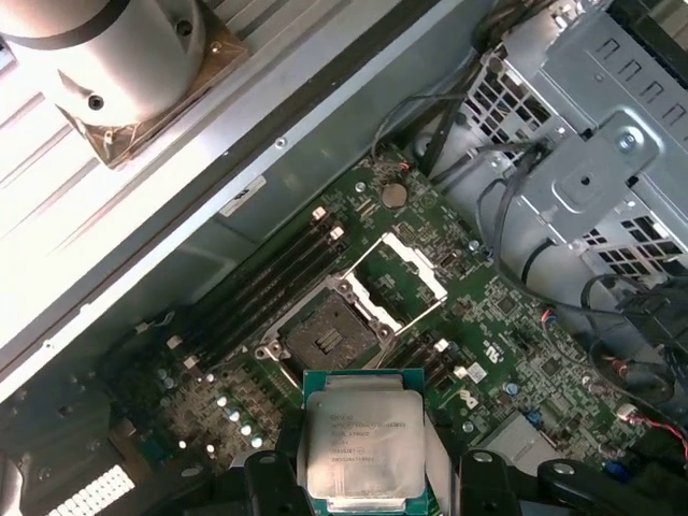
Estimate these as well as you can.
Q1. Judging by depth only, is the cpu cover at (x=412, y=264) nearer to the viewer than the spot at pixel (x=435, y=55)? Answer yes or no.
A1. No.

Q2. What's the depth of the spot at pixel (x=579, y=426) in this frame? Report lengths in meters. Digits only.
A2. 0.325

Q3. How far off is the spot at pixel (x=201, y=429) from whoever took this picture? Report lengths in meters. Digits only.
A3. 0.330

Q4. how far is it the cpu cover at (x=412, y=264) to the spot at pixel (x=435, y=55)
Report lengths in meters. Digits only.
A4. 0.150

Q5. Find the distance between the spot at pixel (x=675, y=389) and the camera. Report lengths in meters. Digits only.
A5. 0.315

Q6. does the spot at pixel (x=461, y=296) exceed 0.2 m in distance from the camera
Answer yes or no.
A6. Yes.

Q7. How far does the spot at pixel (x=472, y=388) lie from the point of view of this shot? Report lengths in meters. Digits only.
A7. 0.329

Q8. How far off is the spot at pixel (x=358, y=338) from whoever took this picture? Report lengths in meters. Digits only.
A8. 0.329

